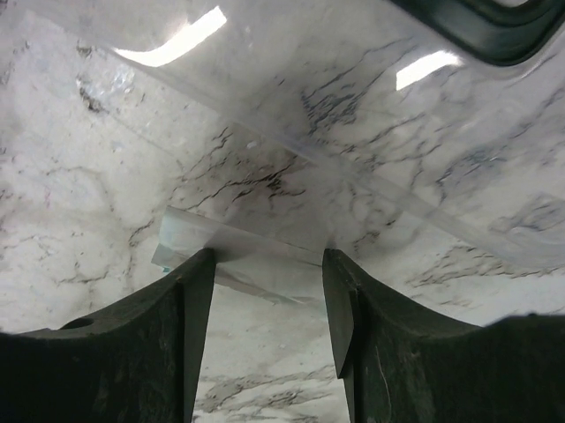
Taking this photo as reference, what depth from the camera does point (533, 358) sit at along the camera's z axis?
33 millimetres

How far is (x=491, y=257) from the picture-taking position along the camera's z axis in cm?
14.7

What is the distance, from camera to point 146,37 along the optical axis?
0.110 m

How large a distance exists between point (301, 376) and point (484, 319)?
0.101 metres

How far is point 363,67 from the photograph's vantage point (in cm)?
11.1

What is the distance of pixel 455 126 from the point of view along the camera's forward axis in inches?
4.68

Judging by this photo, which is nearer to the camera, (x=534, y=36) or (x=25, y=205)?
(x=534, y=36)

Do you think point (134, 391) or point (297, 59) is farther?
point (297, 59)

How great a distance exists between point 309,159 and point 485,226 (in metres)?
0.076

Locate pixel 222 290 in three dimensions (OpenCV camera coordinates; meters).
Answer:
(-0.029, 0.037, 0.165)

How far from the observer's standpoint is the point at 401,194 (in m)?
0.133

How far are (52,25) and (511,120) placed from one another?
0.154 meters

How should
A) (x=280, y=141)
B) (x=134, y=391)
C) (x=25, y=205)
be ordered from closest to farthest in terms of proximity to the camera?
(x=134, y=391) → (x=280, y=141) → (x=25, y=205)

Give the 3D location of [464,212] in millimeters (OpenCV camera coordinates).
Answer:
(71, 0, 136)

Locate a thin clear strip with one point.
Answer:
(248, 243)

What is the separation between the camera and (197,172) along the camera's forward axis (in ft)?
0.438

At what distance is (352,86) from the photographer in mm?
114

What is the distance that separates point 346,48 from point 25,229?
15.4cm
